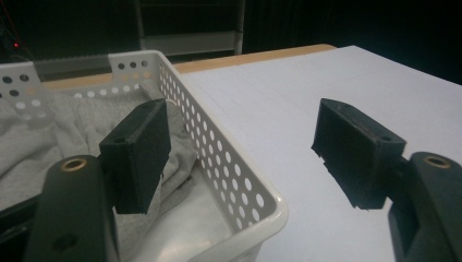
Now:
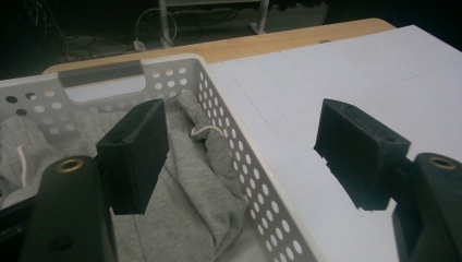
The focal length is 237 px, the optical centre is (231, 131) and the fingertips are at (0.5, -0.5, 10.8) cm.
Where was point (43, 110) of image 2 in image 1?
[17, 95]
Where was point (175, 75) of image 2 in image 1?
[139, 68]
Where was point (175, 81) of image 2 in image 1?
[139, 73]
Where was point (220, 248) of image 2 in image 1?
[168, 184]
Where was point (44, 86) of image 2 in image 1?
[19, 71]
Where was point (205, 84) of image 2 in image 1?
[166, 74]
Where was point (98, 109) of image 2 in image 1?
[69, 96]
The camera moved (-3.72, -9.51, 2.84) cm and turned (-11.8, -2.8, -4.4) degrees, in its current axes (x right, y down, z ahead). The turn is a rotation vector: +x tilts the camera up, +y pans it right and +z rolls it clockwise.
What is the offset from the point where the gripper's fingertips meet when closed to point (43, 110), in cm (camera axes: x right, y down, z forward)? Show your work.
Match in image 1: (17, 95)
Lens distortion: small
Without the rotation = (17, 95) rotated by (11.8, 2.8, 4.4) degrees = (30, 29)
Shift in y = 29 − 110 = -81 px
Pixels from centre = 29 − 131 = -102 px
Depth = (focal length × move down − pixels from centre × move ahead) ÷ shift = (237 × (-9.51) − (-102) × 2.84) ÷ (-81) = (-2253.87 − (-289.68)) ÷ (-81) = -1964.19 ÷ (-81) = 24.2 cm
Right of the camera ≈ -19.4 cm
Down from the camera ≈ -2.1 cm
Offset = (right, down, depth) − fingertips = (-19.4, -2.1, 24.2) − (0.5, -0.5, 10.8) = (-19.9, -1.6, 13.4) cm
Between the fingers? no
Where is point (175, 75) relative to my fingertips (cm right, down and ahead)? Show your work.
Match in image 1: (139, 68)
Lens distortion: small
Without the rotation = (139, 68) rotated by (11.8, 2.8, 4.4) degrees = (152, 6)
Shift in y = 6 − 75 = -69 px
Pixels from centre = 6 − 131 = -125 px
Depth = (focal length × move down − pixels from centre × move ahead) ÷ shift = (237 × (-9.51) − (-125) × 2.84) ÷ (-69) = (-2253.87 − (-355)) ÷ (-69) = -1898.87 ÷ (-69) = 27.5 cm
Right of the camera = (x − centre x) × depth ÷ focal length = (175 − 231) × 27.5 ÷ 237 = -6.5 cm
Down from the camera = (y − centre y) × depth ÷ focal length = (75 − 131) × 27.5 ÷ 237 = -6.5 cm
Offset = (right, down, depth) − fingertips = (-6.5, -6.5, 27.5) − (0.5, -0.5, 10.8) = (-7.0, -6.0, 16.7) cm
Between the fingers? no
